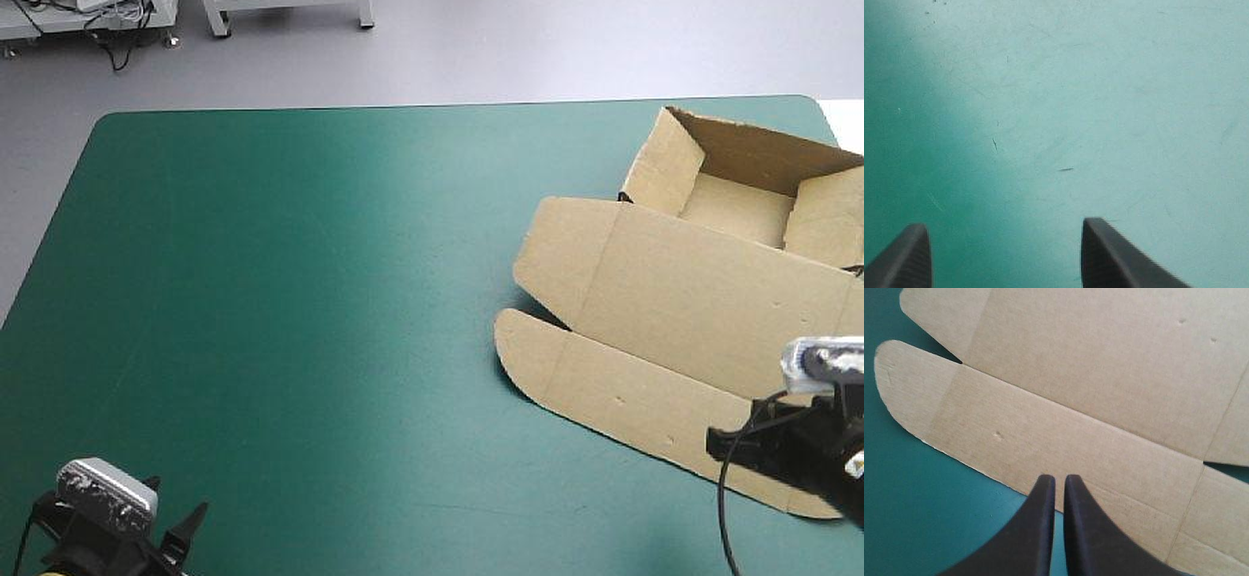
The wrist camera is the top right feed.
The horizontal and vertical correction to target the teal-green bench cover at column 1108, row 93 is 7.0 cm to the right and 1.3 cm up.
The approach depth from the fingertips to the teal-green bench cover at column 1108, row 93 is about 15.1 cm.
